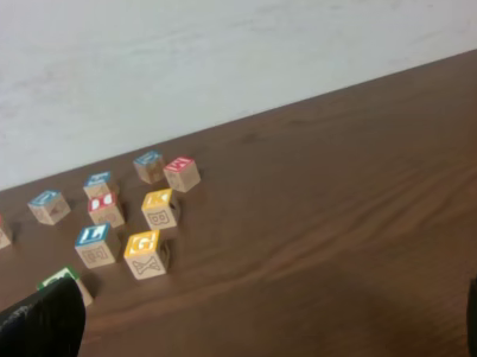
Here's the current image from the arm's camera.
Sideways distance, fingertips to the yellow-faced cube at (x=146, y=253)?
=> Just about 4.4 in to the left.
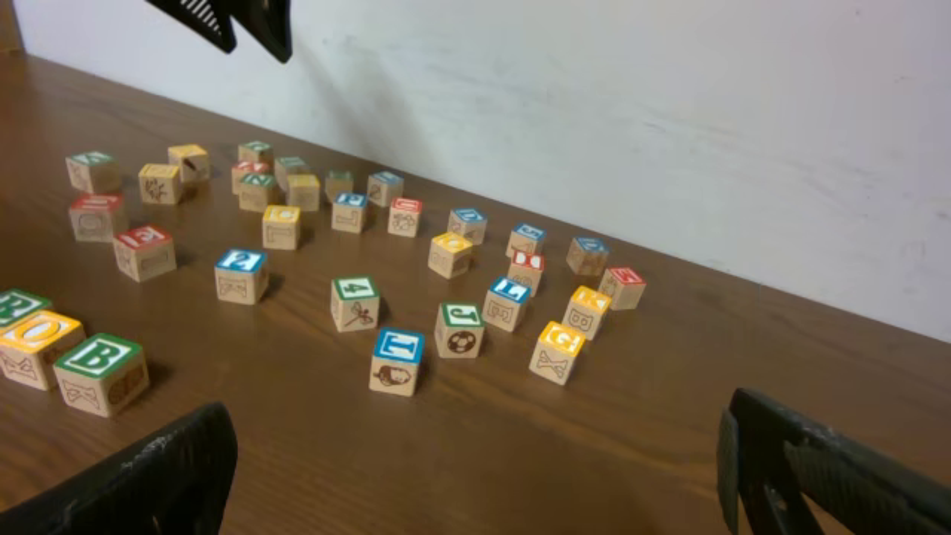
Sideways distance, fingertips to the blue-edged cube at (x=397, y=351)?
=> Just about 1.9 in to the left.
